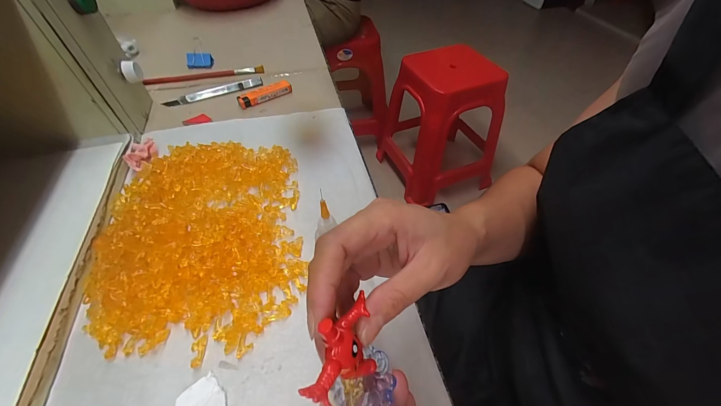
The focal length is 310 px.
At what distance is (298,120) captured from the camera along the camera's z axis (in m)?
0.42

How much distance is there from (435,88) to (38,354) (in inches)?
37.93

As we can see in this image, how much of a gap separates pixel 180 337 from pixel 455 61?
1049 mm

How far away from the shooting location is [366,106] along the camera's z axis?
178.4cm

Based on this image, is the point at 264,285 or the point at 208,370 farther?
the point at 264,285

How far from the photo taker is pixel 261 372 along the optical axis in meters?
0.23

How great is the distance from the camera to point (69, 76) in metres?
0.32

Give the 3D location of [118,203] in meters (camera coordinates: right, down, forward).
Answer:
(-0.253, 0.000, 0.321)

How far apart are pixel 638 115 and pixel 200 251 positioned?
333 millimetres

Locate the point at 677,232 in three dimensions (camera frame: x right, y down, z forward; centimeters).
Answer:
(17.6, 1.7, 17.0)

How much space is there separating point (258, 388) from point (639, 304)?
0.25 m

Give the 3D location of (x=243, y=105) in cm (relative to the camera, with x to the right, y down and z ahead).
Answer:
(-16.8, -14.0, 43.9)

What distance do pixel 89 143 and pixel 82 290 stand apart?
0.20m

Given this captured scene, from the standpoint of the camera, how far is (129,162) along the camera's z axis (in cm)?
35.5

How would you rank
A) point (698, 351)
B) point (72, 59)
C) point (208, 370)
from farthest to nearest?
point (72, 59), point (208, 370), point (698, 351)

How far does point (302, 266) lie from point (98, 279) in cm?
16.8

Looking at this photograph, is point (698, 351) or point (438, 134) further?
point (438, 134)

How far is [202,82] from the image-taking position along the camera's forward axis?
1.604 ft

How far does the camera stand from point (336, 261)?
0.459 feet

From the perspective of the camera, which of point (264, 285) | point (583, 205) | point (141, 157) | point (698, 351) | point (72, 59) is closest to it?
point (698, 351)

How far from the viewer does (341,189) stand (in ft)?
1.13

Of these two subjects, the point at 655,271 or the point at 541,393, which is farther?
the point at 541,393

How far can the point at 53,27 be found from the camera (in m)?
0.29
